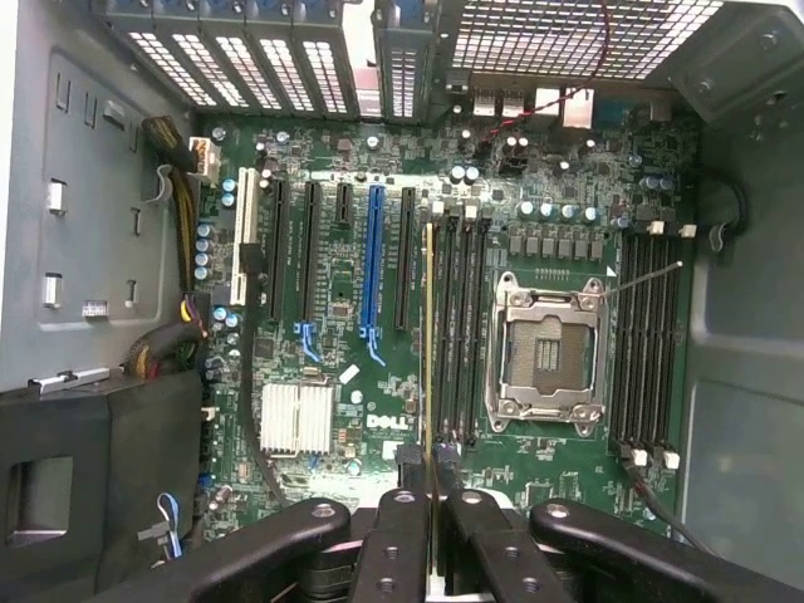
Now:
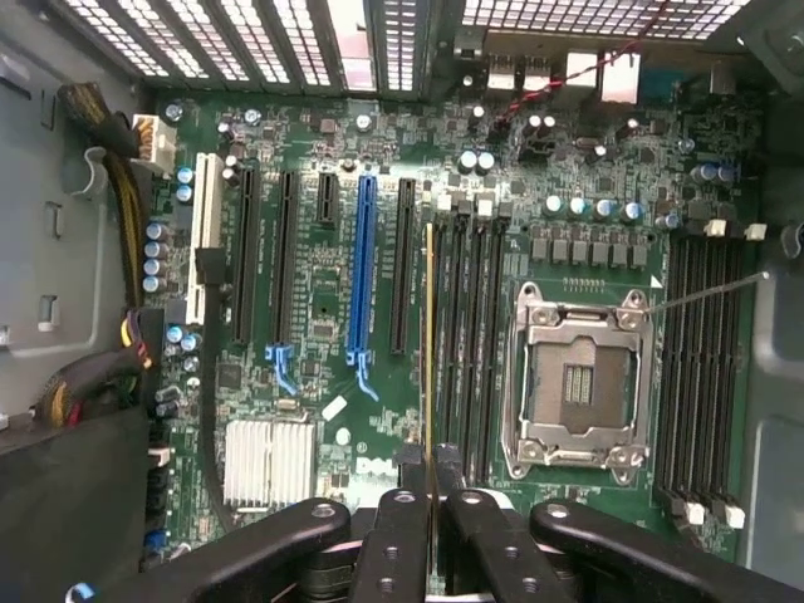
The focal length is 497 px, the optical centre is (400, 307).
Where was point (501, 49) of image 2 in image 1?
[484, 84]
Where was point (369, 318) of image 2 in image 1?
[378, 301]
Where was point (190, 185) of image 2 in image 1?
[233, 193]
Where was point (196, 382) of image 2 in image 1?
[237, 353]
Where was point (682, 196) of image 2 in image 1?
[632, 202]
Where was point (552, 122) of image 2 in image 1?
[525, 142]
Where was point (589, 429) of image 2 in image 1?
[556, 390]
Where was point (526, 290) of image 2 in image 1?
[505, 278]
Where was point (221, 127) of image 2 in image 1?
[259, 146]
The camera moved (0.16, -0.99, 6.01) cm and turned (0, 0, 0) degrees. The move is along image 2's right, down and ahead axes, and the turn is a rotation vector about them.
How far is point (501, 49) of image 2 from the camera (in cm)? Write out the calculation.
In image 1: (484, 84)
Lens distortion: small
Without the rotation = (484, 84) rotated by (0, 0, 0) degrees = (484, 84)
Disparity in y = 84 - 49 = 35 px
Pixels from centre = 84 - 307 = -223 px
Depth = (focal length × move down - pixels from centre × move ahead) / disparity = (497 × (-0.99) - (-223) × 6.01) / 35 = (-492.03 - (-1340.23)) / 35 = 848.2 / 35 = 24.2 cm
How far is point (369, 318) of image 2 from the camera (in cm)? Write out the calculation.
In image 1: (378, 301)
Lens distortion: small
Without the rotation = (378, 301) rotated by (0, 0, 0) degrees = (378, 301)
Disparity in y = 301 - 318 = -17 px
Pixels from centre = 301 - 307 = -6 px
Depth = (focal length × move down - pixels from centre × move ahead) / disparity = (497 × (-0.99) - (-6) × 6.01) / (-17) = (-492.03 - (-36.06)) / (-17) = -455.97 / (-17) = 26.8 cm
